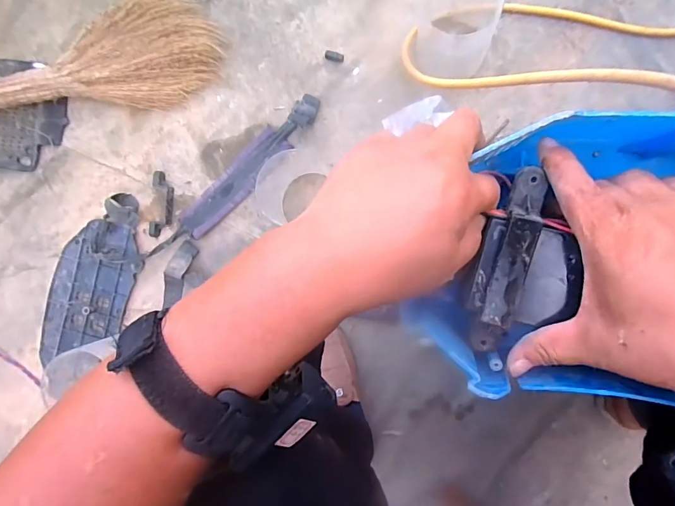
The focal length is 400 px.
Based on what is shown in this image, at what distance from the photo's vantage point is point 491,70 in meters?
0.689

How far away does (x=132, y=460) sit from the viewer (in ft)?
0.598

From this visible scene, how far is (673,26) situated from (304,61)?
0.617 metres

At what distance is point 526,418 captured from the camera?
2.137 ft

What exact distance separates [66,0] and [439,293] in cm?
93.9

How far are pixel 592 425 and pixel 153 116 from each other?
3.116ft

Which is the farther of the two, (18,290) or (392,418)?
(18,290)

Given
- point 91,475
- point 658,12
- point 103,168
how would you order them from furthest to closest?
point 103,168 > point 658,12 > point 91,475

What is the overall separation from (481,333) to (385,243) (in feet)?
0.434

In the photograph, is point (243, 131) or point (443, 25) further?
point (243, 131)

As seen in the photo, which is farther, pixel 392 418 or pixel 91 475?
pixel 392 418

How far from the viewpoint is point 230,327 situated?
19.0 centimetres

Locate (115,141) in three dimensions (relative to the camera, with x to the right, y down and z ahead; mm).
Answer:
(-432, -218, 779)

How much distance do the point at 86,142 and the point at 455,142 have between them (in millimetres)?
803

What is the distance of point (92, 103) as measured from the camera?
782 millimetres

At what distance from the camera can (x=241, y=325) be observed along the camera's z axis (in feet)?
0.626

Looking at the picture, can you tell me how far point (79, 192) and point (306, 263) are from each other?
0.779 m

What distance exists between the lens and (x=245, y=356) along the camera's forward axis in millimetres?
189

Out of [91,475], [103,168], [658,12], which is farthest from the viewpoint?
[103,168]

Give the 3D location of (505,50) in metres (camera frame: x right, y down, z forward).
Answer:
(0.290, -0.350, 0.682)

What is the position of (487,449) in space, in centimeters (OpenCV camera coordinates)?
(24.6, 32.3, 64.9)

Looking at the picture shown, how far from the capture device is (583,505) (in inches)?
25.42

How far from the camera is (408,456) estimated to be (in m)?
0.675
